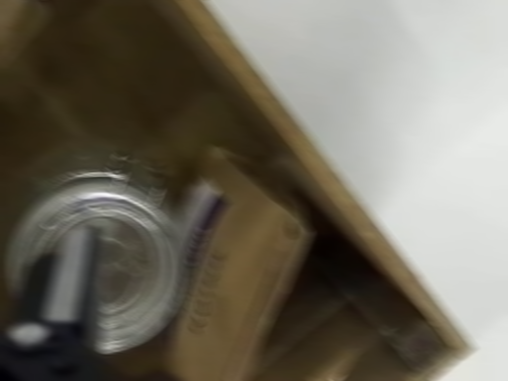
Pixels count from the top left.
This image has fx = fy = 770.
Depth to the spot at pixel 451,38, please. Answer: 21.2 in
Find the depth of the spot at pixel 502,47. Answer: 21.7 in
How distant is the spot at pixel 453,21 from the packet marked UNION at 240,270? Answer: 10.4 in
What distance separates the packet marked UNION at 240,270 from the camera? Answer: 14.7 in
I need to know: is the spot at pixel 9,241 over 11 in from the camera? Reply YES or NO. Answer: YES
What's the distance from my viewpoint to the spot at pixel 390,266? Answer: 16.2 in
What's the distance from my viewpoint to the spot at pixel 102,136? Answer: 19.1 in
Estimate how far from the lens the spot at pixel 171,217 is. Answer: 16.6 in
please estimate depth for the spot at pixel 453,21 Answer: 21.1 in
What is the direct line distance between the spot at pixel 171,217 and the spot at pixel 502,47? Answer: 10.8 in
